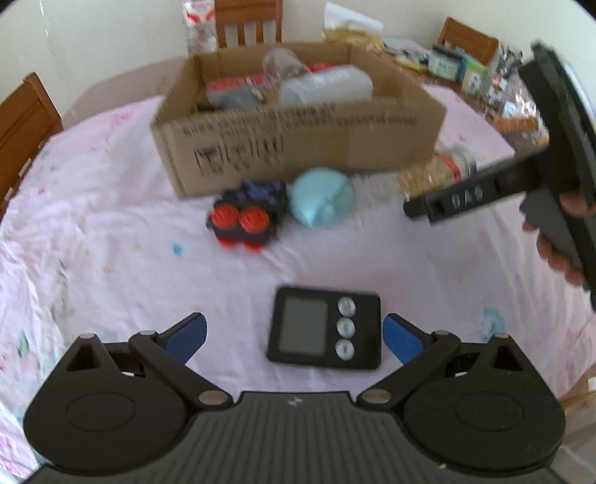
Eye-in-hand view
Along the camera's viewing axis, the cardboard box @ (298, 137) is 20.2 centimeters out.
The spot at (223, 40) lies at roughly 93.2 centimeters from the camera.
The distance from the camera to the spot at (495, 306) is 17.7 centimeters.
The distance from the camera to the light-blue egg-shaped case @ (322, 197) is 20.5 centimeters.
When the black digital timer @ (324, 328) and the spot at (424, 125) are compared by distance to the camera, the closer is the black digital timer @ (324, 328).
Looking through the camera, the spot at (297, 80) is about 21.1 centimeters away.
